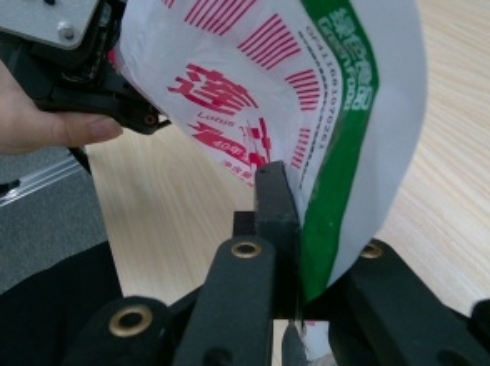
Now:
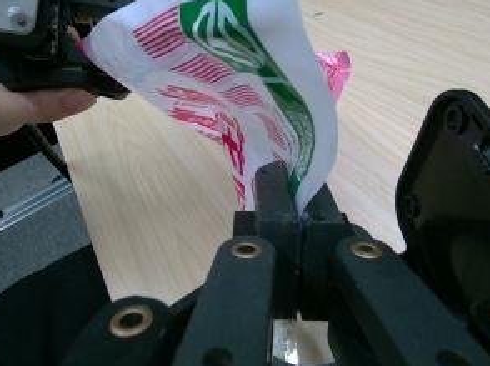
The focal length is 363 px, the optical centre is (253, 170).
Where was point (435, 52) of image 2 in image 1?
out of view
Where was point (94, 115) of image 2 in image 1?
hidden
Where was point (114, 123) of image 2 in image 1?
hidden
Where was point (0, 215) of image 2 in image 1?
[17, 184]
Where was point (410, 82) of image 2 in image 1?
[479, 102]
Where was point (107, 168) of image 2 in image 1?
[132, 169]
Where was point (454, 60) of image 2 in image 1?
out of view
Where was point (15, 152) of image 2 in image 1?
hidden
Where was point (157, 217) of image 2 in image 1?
[185, 233]
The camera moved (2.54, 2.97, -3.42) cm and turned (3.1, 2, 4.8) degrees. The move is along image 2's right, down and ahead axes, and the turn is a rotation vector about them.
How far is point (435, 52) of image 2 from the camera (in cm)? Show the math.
Same point in image 1: out of view, so can't triangulate
Estimated depth ≈ 38.3 cm
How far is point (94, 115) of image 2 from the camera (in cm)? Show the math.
Same point in image 1: hidden, so can't triangulate
Estimated depth ≈ 44.5 cm
